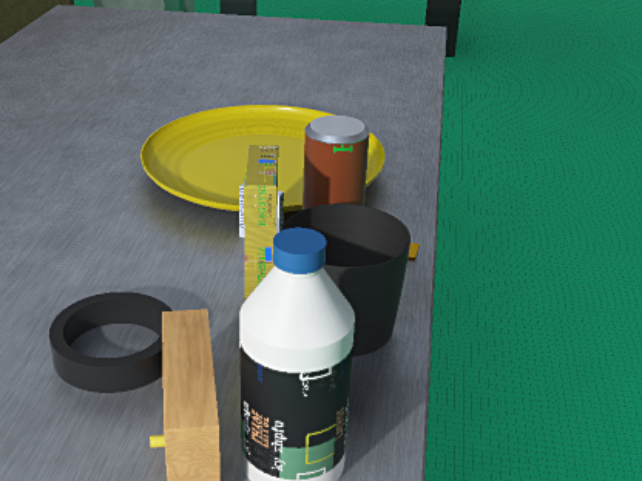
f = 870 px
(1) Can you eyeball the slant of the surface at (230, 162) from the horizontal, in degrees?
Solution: 0
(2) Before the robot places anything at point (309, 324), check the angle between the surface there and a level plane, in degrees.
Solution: 58
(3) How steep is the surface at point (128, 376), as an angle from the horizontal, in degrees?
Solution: 90
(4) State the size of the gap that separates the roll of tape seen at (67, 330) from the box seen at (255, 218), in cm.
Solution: 5.7
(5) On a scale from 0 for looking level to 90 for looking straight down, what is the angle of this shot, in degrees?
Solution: 30
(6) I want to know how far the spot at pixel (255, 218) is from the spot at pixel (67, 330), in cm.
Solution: 17.0
